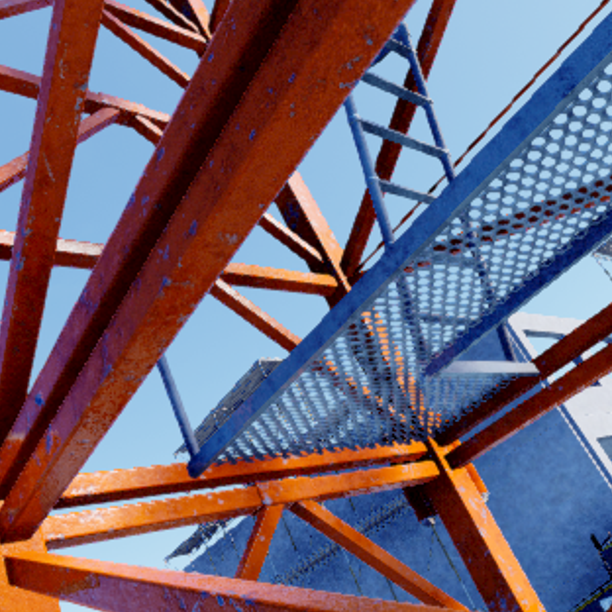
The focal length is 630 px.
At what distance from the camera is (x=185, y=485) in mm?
2341

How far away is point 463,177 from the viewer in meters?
1.59

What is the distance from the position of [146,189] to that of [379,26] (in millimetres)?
510

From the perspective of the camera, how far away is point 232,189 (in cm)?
99

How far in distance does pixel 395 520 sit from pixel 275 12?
2361 centimetres

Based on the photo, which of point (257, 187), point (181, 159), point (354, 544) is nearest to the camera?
point (257, 187)

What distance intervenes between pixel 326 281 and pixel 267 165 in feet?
9.66

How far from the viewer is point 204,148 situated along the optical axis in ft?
3.60

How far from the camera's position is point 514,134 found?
4.95ft

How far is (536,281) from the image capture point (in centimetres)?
222

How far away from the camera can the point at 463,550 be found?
317 centimetres

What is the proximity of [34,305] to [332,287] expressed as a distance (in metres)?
2.39

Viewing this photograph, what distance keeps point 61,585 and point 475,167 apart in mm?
1399

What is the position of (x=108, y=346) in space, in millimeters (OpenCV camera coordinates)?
(-408, 86, 1260)

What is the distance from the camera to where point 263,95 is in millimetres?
943

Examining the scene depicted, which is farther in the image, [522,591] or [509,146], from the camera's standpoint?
[522,591]

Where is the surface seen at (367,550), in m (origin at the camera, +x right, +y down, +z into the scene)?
(0.27, 1.08, 2.66)

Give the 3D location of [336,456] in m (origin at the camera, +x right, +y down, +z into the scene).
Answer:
(0.14, 0.72, 2.93)

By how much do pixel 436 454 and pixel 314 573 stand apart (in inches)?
965

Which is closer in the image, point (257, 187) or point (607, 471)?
point (257, 187)

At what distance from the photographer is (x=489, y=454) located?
20.4 m

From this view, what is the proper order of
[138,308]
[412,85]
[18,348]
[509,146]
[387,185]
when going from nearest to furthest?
1. [138,308]
2. [509,146]
3. [18,348]
4. [387,185]
5. [412,85]
